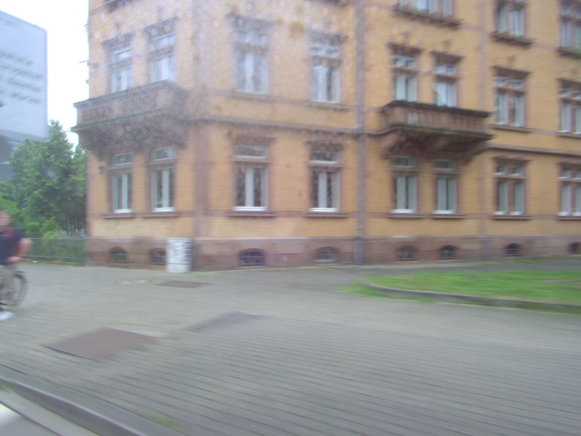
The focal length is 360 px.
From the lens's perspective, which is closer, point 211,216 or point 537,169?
point 211,216

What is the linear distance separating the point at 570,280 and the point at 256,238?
8287 mm

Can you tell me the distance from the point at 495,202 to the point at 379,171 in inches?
233

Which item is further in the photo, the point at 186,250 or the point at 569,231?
the point at 569,231

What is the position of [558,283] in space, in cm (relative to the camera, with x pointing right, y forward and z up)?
(596, 824, -140)

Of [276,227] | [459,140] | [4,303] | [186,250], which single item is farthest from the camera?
[459,140]

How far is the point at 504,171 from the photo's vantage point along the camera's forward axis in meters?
16.2

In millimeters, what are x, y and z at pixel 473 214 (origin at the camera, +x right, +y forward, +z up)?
(7399, 14877, 121)

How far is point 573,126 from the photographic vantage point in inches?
687

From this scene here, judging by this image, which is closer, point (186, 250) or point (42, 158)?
point (186, 250)

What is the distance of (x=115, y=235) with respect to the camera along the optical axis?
12653 mm

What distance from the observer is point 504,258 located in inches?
612

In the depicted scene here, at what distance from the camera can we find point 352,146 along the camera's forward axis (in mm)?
13112

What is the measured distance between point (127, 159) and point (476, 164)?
1466 centimetres

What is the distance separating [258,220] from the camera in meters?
11.7

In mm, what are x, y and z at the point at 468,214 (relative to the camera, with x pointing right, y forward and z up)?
(7138, 14811, 121)

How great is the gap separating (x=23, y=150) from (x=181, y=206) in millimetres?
36415

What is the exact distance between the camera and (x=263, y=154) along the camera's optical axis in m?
12.0

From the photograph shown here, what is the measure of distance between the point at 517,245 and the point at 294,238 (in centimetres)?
1040

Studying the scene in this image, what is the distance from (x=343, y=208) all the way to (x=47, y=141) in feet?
29.6

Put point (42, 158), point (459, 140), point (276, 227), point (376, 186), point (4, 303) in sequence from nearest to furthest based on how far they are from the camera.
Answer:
point (4, 303) < point (276, 227) < point (376, 186) < point (459, 140) < point (42, 158)

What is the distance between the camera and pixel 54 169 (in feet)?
110

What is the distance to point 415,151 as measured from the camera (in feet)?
45.5
